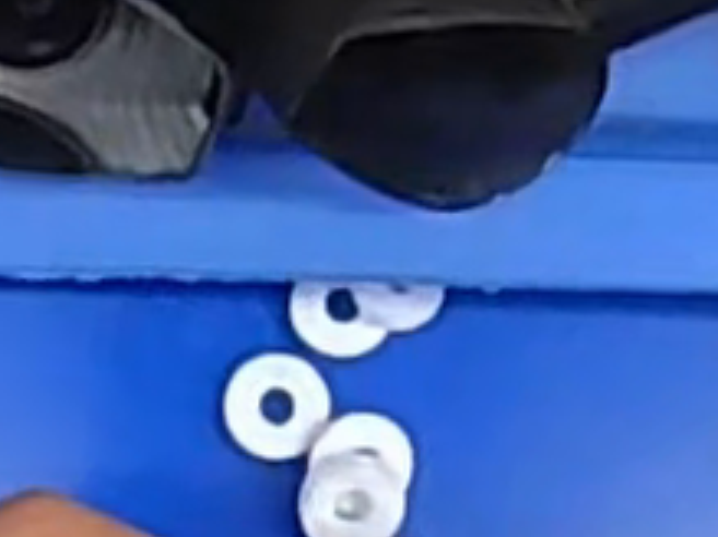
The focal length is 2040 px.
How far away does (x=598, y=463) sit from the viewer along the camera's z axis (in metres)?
0.277

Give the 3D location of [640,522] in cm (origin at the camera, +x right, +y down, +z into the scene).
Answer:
(3.8, 3.4, 27.6)

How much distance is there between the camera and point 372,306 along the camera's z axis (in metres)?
0.267

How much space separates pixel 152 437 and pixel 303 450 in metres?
0.021

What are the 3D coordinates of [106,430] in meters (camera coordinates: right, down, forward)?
(-0.034, 0.022, 0.270)

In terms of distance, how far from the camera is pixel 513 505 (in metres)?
0.275

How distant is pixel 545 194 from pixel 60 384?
69 millimetres

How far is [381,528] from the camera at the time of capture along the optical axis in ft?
0.857

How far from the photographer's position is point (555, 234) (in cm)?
27.0

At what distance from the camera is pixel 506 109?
207mm

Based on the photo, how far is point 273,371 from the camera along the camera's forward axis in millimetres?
265

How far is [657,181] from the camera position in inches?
10.56

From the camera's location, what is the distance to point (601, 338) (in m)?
0.276

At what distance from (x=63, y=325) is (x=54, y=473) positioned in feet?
0.068

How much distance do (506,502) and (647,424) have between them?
0.022 m

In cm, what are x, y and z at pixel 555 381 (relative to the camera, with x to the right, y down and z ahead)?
(2.6, 1.5, 27.5)

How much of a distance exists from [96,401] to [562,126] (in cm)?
9.0

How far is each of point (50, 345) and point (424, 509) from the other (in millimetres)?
55
